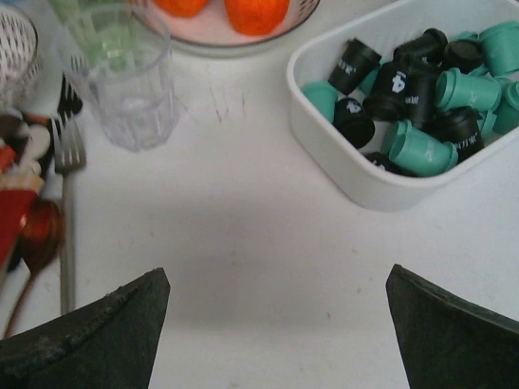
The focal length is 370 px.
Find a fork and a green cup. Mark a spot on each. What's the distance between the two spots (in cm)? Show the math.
Fork: pixel (71, 157), depth ≈ 32.4 cm
Green cup: pixel (501, 39), depth ≈ 33.1 cm
Gap across the image ≈ 39.8 cm
Depth gap = 33.1 − 32.4 = 0.7 cm
Straight-line distance = √(gap across the image² + depth gap²) = √(39.8² + 0.7²) = 39.8 cm
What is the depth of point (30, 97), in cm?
32.0
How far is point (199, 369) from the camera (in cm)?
25.3
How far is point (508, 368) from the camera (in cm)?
7.4
